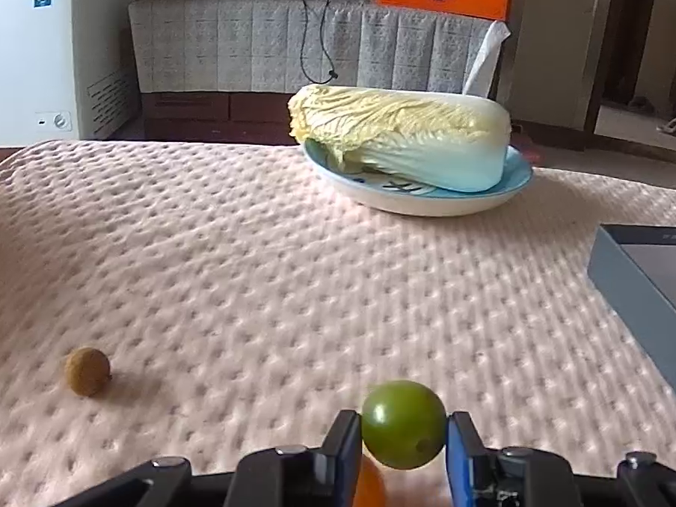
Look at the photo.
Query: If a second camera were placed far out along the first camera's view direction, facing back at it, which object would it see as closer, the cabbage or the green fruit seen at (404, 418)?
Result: The cabbage.
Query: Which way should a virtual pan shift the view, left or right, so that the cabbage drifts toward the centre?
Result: Right.
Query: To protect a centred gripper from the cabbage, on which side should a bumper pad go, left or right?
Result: Right.
